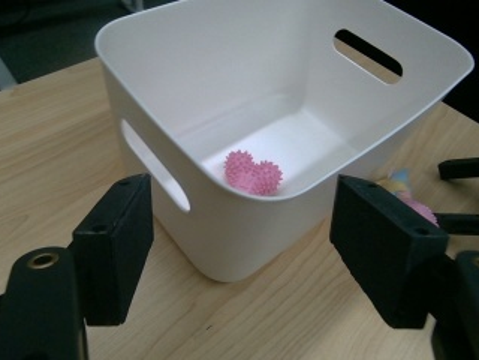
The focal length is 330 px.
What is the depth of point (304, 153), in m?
0.370
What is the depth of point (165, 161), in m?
0.193
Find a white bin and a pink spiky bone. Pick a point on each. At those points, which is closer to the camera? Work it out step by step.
White bin: pixel (231, 78), depth: about 35.6 cm
Pink spiky bone: pixel (253, 177), depth: about 30.5 cm
Comparison: 30.5 < 35.6
Answer: pink spiky bone
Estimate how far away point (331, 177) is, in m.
0.174
